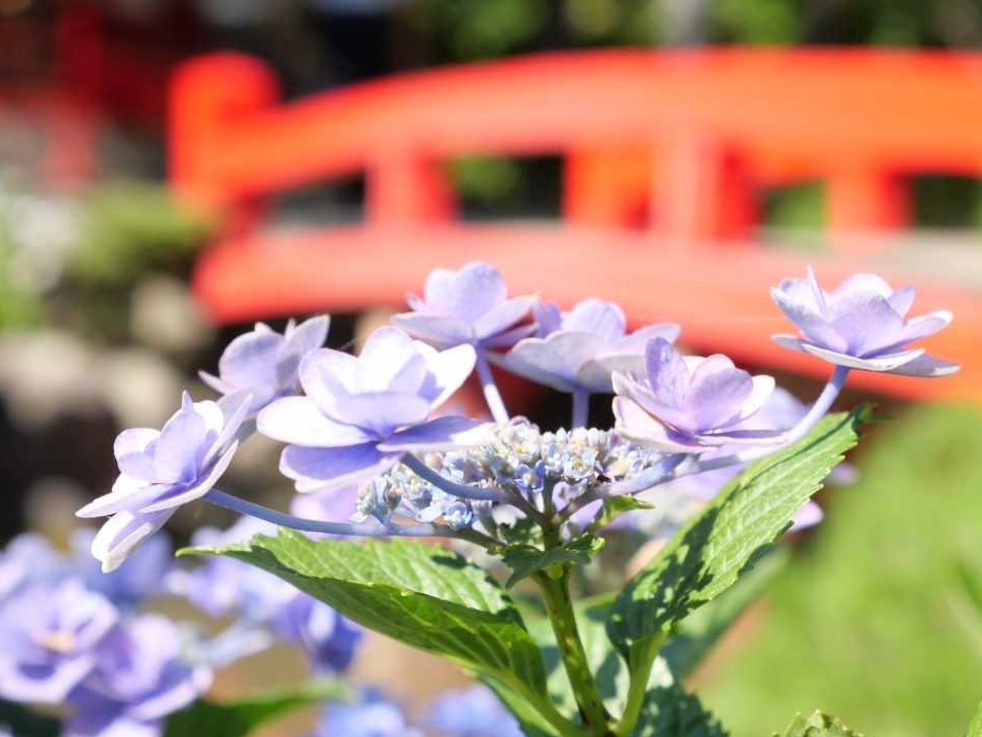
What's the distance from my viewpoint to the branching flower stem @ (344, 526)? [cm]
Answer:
41.6 cm
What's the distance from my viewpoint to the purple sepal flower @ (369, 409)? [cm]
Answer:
38.9 cm
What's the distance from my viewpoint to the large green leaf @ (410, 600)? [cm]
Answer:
41.5 cm
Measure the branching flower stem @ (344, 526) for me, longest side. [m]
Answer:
0.065 m
